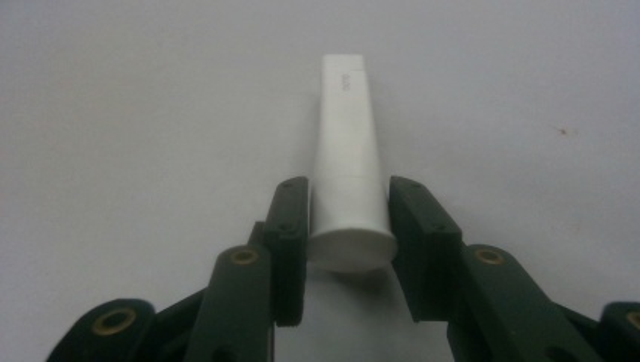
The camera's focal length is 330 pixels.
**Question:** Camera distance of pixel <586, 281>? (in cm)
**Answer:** 10.5

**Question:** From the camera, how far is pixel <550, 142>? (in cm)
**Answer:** 13.2

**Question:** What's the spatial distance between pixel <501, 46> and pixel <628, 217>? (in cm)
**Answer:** 9.6

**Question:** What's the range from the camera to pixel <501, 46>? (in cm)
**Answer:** 16.3

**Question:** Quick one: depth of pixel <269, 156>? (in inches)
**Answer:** 5.5

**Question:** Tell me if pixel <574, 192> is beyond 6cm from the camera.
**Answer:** Yes

